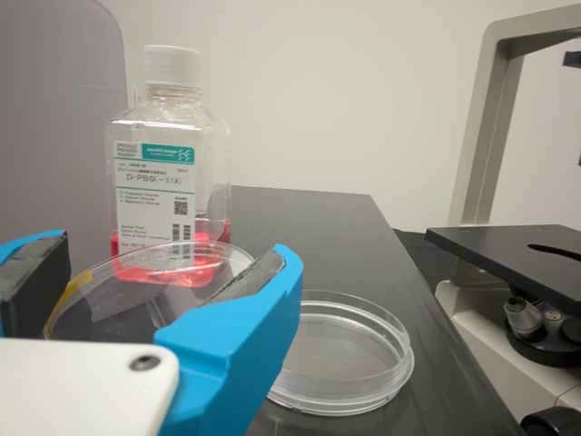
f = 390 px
pixel [444, 232]/pixel [450, 103] closer to camera: pixel [444, 232]
pixel [182, 157] distance from viewpoint (cm): 26.5
camera-to-pixel [332, 173] distance (cm): 110.4
real distance pixel [444, 232] to pixel [332, 173] (cm): 73.2
range to pixel [493, 363] (cm): 36.1
pixel [560, 391] distance from lens (cm): 30.6
distance camera to pixel [485, 241] (cm): 36.9
